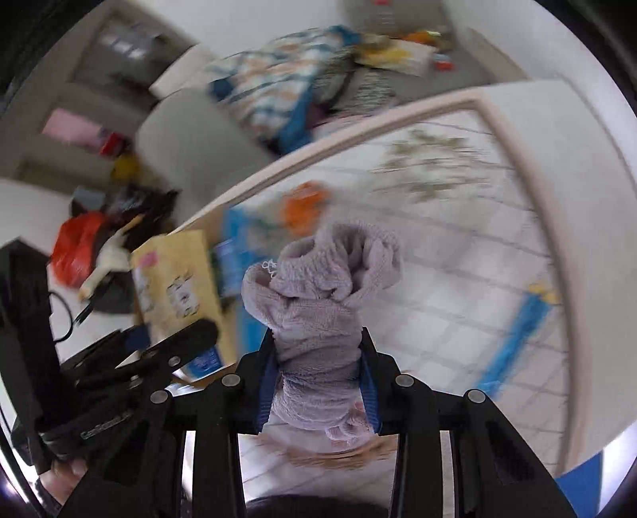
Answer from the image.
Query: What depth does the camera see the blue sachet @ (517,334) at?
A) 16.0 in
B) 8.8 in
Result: B
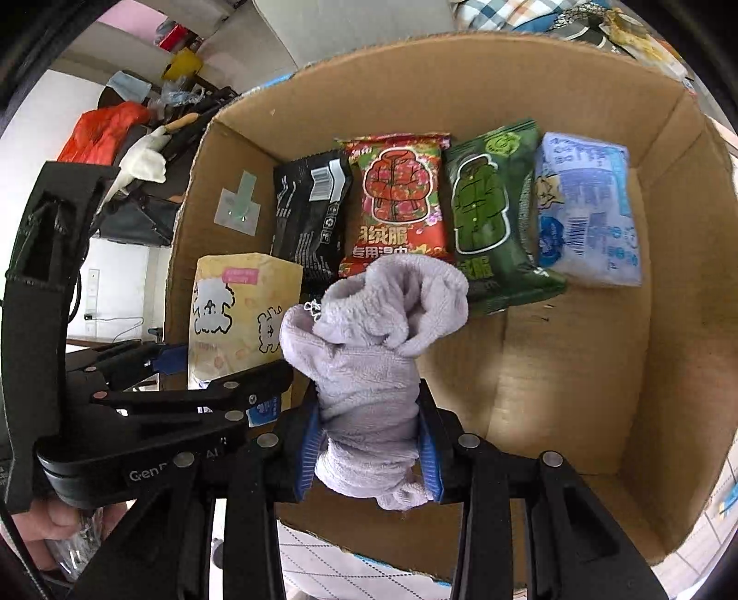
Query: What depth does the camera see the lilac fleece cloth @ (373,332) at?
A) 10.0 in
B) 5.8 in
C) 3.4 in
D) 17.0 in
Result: C
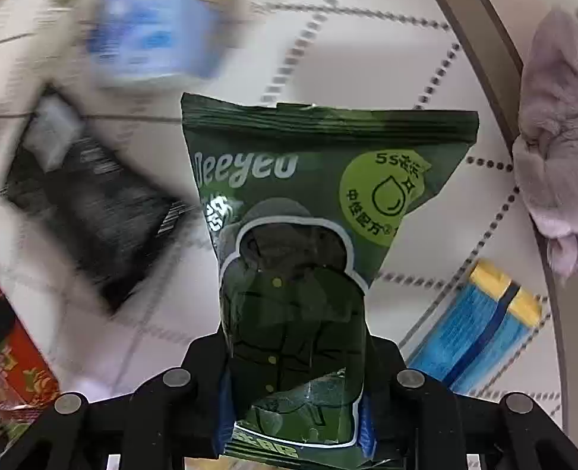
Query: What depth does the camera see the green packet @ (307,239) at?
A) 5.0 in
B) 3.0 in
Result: B
